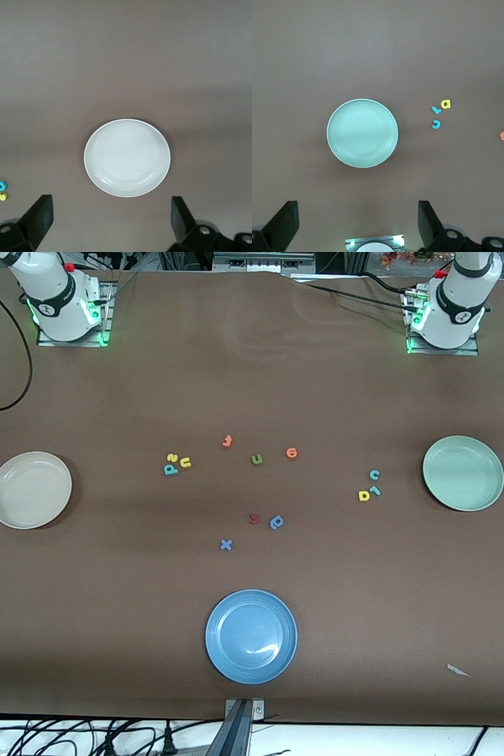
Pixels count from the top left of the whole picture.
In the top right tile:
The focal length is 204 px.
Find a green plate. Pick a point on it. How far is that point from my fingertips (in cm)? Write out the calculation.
Where the fingertips would meet: at (359, 205), depth: about 16.4 cm
Green plate: at (362, 133), depth: about 58.7 cm
Forward = object depth - fingertip depth = 58.7 - 16.4 = 42.3 cm
Right of the fingertips: about -1.6 cm
Down from the fingertips: about -4.7 cm
Total distance = sqrt(forward^2 + right^2 + down^2) = sqrt(42.3^2 + (-1.6)^2 + (-4.7)^2) = 42.6 cm
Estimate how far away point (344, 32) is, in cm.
52.8
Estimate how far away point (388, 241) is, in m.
0.678
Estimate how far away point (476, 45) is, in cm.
54.1
